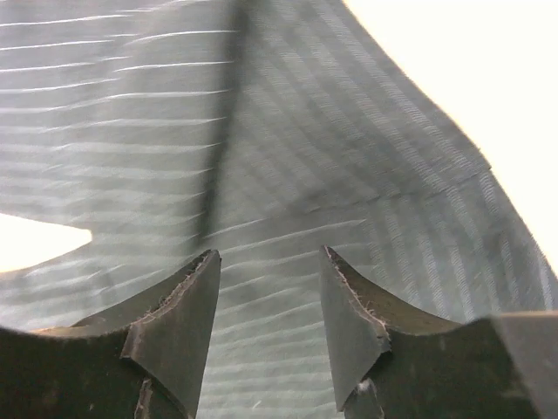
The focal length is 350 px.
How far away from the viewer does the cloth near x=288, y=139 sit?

16.6 cm

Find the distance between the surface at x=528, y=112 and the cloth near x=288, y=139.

10.2 cm

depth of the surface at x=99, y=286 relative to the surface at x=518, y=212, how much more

7.8 cm

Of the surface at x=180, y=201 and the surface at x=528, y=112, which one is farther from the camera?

the surface at x=180, y=201

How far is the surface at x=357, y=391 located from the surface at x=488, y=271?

11.4 cm

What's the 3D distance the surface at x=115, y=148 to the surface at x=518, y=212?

20.5 cm

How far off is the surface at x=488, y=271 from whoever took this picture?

15.8 cm

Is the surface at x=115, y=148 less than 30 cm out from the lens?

yes

